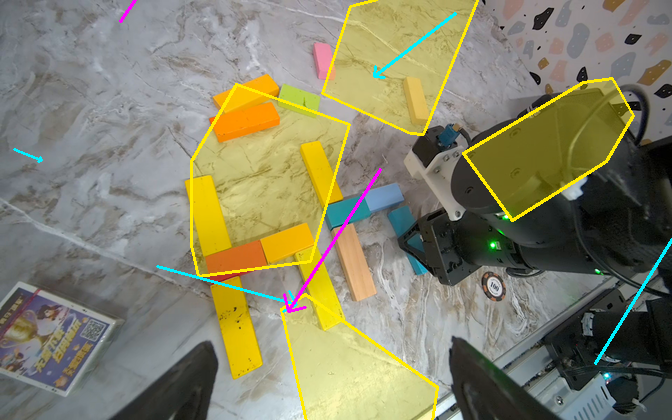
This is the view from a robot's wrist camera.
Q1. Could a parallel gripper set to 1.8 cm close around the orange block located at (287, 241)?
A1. no

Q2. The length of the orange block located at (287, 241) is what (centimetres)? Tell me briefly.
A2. The longest side of the orange block located at (287, 241) is approximately 5.9 cm.

